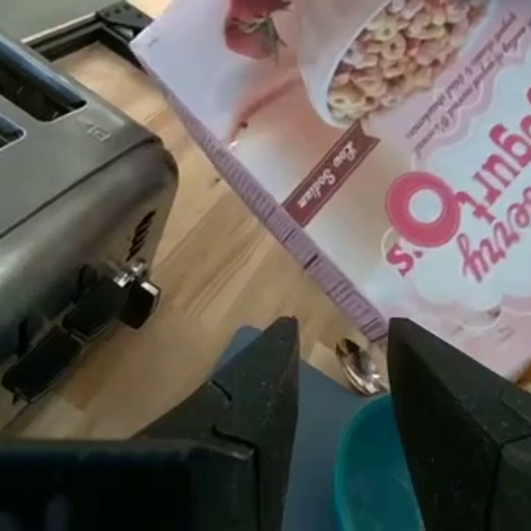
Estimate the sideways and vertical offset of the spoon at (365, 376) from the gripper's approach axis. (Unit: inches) 1.9 inches to the right and 8.8 inches down
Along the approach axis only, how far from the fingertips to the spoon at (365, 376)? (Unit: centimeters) Approx. 32.4 centimeters
